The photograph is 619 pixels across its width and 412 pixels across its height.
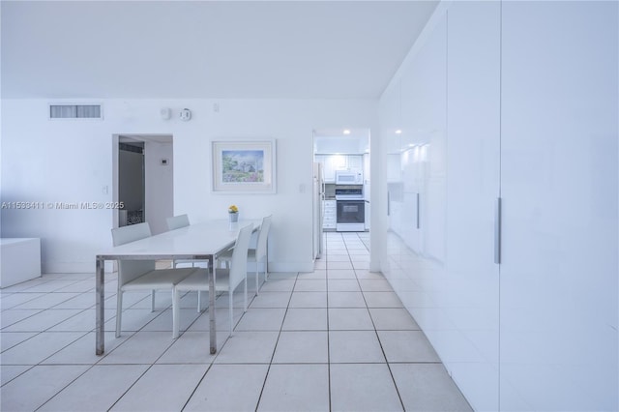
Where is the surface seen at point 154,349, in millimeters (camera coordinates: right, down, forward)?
(-1174, 1086, 2070)

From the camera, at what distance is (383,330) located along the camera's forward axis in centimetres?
232

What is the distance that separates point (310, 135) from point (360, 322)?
8.61ft

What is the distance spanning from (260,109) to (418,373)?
11.9 feet

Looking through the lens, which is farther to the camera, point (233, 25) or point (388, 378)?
point (233, 25)

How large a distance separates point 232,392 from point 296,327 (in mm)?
832

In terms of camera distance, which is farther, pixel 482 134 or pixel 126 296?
pixel 126 296

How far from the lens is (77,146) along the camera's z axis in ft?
13.3

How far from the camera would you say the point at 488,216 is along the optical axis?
1.27 m

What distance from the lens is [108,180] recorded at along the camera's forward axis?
13.4 ft

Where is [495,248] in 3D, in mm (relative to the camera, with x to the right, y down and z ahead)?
(819, 185, 1205)

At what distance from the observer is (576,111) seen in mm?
816

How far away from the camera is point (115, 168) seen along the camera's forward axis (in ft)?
13.5

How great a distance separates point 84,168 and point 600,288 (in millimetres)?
5369

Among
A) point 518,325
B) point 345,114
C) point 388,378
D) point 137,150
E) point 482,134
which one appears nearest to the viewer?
point 518,325

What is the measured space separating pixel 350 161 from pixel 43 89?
20.9 ft

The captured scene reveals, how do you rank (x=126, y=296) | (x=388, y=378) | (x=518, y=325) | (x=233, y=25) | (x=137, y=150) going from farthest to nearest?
1. (x=137, y=150)
2. (x=126, y=296)
3. (x=233, y=25)
4. (x=388, y=378)
5. (x=518, y=325)

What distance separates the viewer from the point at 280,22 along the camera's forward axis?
2.13 meters

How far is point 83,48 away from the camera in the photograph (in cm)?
255

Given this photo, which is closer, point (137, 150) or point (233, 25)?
point (233, 25)

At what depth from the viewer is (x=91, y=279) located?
12.4 feet

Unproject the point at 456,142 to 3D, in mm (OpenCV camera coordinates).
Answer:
(854, -369, 1597)

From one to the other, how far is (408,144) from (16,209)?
548 cm
